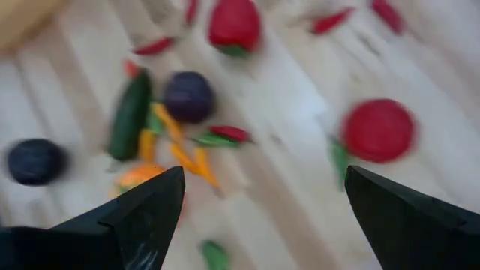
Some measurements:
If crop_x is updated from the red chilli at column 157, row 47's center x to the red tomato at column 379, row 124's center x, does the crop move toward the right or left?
right
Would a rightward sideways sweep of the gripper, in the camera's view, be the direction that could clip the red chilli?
no
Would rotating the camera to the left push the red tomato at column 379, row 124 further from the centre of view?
yes
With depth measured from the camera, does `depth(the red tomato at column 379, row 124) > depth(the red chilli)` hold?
no
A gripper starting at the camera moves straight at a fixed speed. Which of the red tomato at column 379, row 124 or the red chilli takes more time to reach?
the red chilli
